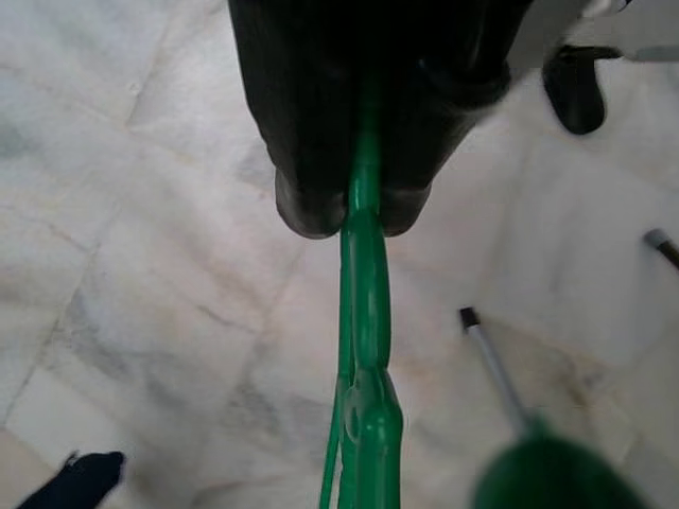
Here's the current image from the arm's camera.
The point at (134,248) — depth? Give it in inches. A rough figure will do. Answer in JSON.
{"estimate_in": 25}
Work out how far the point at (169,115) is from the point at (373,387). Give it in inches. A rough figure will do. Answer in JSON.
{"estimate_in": 26}
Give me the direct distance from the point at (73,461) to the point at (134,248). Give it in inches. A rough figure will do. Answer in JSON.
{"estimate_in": 12}
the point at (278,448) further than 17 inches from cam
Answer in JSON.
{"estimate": true}
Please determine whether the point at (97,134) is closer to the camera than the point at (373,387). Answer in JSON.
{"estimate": false}
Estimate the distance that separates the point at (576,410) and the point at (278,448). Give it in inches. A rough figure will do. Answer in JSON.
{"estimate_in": 18}
